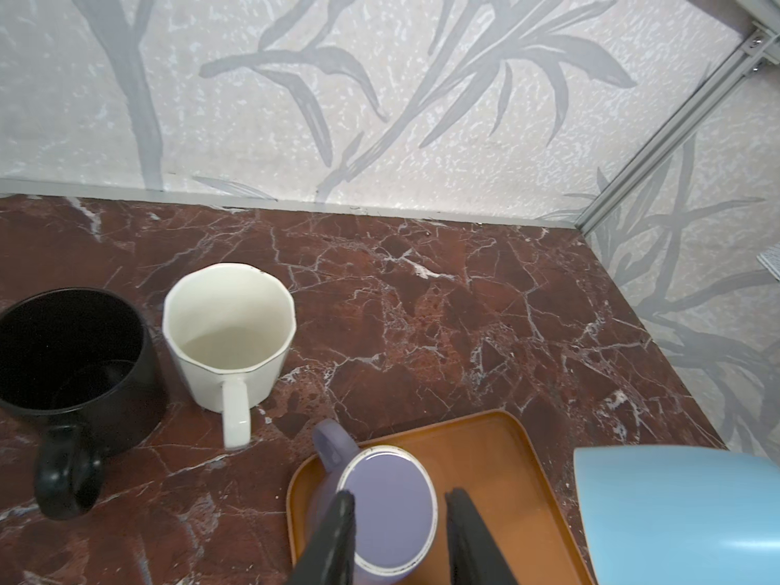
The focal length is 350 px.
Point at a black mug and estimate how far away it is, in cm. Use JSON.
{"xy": [66, 359], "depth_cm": 26.5}
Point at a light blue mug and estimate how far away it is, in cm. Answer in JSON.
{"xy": [699, 528], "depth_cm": 18.6}
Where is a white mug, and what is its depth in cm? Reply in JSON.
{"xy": [228, 323], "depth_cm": 30.3}
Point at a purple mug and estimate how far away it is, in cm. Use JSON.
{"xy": [387, 481], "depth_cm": 24.6}
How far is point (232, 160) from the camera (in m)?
0.44
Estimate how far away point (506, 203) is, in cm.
67.7
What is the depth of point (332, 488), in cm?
24.1
